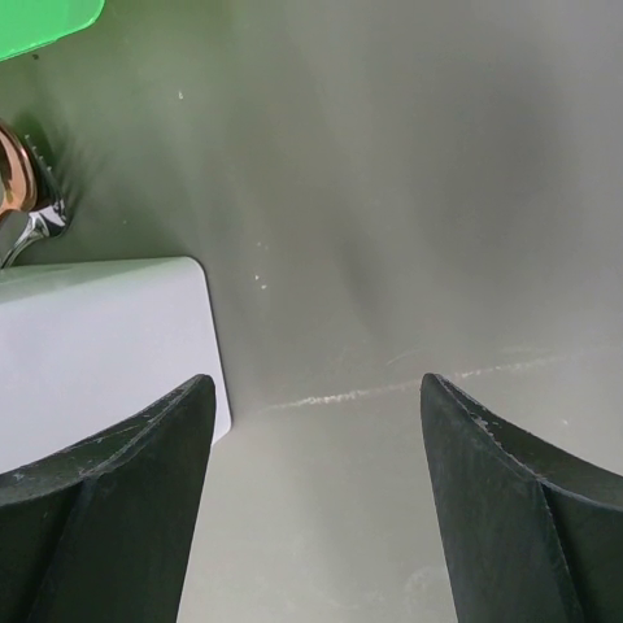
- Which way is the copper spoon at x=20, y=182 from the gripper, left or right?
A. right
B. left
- B
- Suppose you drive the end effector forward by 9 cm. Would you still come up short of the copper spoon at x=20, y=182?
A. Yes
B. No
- A
